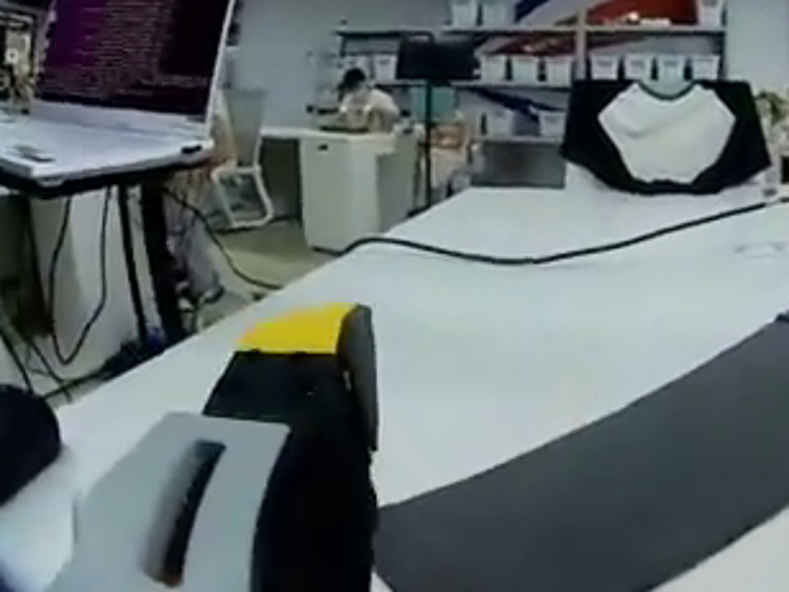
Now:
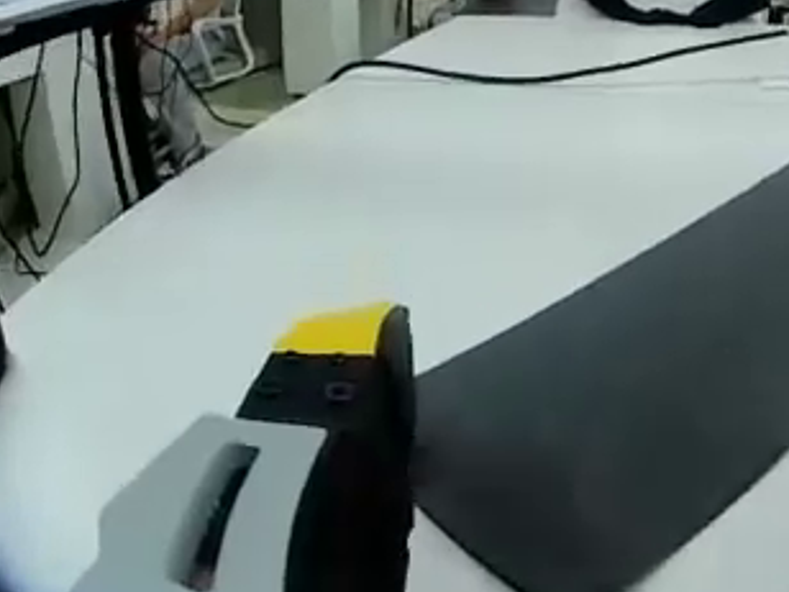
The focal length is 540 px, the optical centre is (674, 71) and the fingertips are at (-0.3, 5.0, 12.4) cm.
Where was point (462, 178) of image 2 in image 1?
[456, 353]
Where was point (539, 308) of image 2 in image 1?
[504, 461]
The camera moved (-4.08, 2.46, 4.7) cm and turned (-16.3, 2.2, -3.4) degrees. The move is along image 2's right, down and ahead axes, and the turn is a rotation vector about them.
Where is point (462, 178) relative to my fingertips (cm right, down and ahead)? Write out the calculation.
Match in image 1: (456, 353)
Lens distortion: too large to triangulate
Depth ≈ 28.4 cm
Right of the camera ≈ -12.0 cm
Down from the camera ≈ 6.0 cm
Offset = (right, down, depth) - fingertips = (-12.0, 6.0, 28.4) - (-0.3, 5.0, 12.4) = (-11.7, 1.0, 16.0) cm
Between the fingers? no
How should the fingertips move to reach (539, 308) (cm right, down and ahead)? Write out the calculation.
Match in image 1: (504, 461)
Lens distortion: too large to triangulate
Depth ≈ 17.6 cm
Right of the camera ≈ -4.8 cm
Down from the camera ≈ 8.5 cm
Offset = (right, down, depth) - fingertips = (-4.8, 8.5, 17.6) - (-0.3, 5.0, 12.4) = (-4.5, 3.5, 5.2) cm
Between the fingers? no
